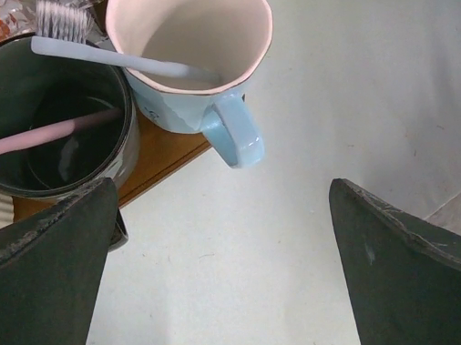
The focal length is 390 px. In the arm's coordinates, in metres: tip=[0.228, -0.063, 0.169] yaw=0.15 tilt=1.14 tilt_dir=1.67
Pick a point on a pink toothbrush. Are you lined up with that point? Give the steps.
Pink toothbrush: pixel (39, 136)
Spot straight below the gripper: (201, 220)
Gap right in the image ≈ -0.095 m
Gap up in the image ≈ 0.039 m
Image right, in the arm's axes = (cos(yaw), sin(yaw)) = (cos(0.15), sin(0.15)) = (0.989, 0.149)
Image up, in the arm's axes = (-sin(yaw), cos(yaw)) = (-0.149, 0.989)
Move = gap right · image right + gap up · image up = -0.095 · (0.989, 0.149) + 0.039 · (-0.149, 0.989) = (-0.100, 0.024) m
Target = tip + move = (0.228, -0.063) + (-0.100, 0.024) = (0.128, -0.039) m
Distance to move = √((-0.100)² + 0.024²) = 0.103 m
Lined up (within 0.02 m)? 0.103 ≥ 0.02, so no
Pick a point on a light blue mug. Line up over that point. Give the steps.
Light blue mug: pixel (189, 12)
Spot straight below the gripper: (201, 220)
Gap right in the image ≈ -0.013 m
Gap up in the image ≈ 0.118 m
Image right, in the arm's axes = (cos(yaw), sin(yaw)) = (cos(0.15), sin(0.15)) = (0.989, 0.149)
Image up, in the arm's axes = (-sin(yaw), cos(yaw)) = (-0.149, 0.989)
Move = gap right · image right + gap up · image up = -0.013 · (0.989, 0.149) + 0.118 · (-0.149, 0.989) = (-0.030, 0.115) m
Target = tip + move = (0.228, -0.063) + (-0.030, 0.115) = (0.198, 0.052) m
Distance to move = √((-0.030)² + 0.115²) = 0.119 m
Lined up already (within 0.02 m)? 0.119 ≥ 0.02, so no
